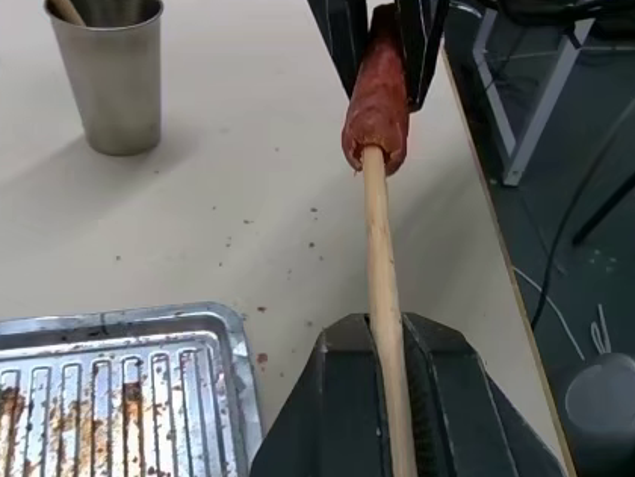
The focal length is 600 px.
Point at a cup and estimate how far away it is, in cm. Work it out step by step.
Location: (114, 56)
Opposite edges: (65, 69), (159, 69)
Size in the image = 159 - 65 = 94 px
Physical size ≈ 5.1 cm
Distance = focal length × physical size / size in the image = 600 × 5.1 / 94 = 32.6 cm
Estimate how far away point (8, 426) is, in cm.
23.2
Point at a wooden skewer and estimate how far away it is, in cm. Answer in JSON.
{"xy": [59, 5], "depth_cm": 31.9}
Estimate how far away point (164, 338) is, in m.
0.267
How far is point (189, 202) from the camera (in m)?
0.341
